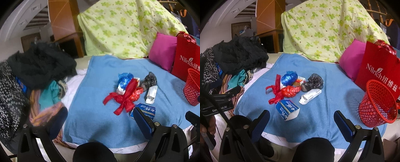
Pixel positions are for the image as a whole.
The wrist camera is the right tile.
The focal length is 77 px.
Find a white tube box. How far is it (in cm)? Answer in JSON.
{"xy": [310, 96], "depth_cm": 34.7}
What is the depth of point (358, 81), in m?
0.42
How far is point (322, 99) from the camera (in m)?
0.36
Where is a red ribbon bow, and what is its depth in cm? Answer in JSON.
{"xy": [276, 92], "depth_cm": 34.2}
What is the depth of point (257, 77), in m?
0.58
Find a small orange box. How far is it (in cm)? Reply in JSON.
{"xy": [300, 81], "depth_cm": 41.8}
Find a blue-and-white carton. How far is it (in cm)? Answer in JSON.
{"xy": [287, 109], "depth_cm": 26.7}
